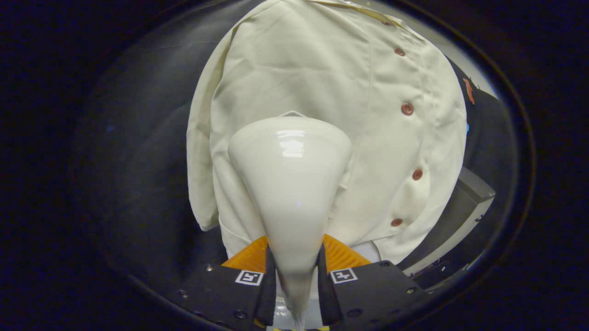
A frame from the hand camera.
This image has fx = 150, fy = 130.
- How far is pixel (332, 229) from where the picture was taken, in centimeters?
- That's 14.2 centimeters.
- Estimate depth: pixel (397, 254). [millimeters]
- It's 146 millimeters away.
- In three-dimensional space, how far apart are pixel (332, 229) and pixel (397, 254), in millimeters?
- About 134 millimeters.
